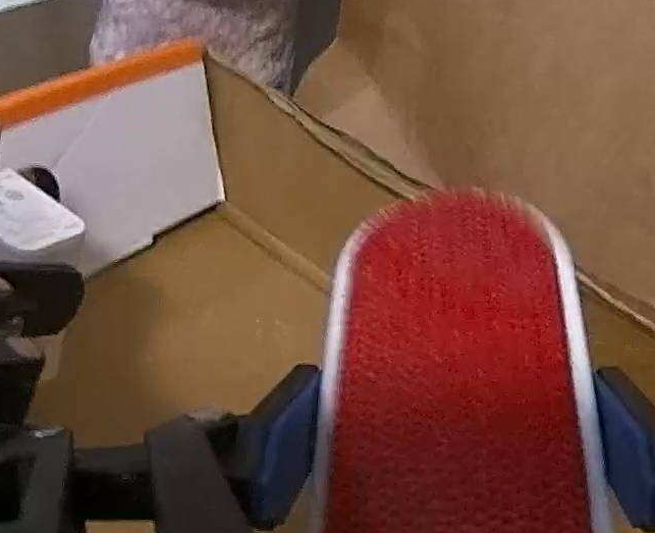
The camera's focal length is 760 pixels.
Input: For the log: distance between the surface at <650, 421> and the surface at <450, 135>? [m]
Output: 0.206 m
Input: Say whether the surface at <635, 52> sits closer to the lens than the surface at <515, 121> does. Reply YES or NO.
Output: YES
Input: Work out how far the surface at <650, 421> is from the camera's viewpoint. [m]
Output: 0.103 m
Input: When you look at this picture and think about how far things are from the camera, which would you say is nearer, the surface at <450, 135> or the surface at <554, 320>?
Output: the surface at <554, 320>
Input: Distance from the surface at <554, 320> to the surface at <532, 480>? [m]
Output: 0.032 m
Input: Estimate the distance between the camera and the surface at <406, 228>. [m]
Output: 0.152 m
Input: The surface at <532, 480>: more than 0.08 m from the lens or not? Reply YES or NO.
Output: YES
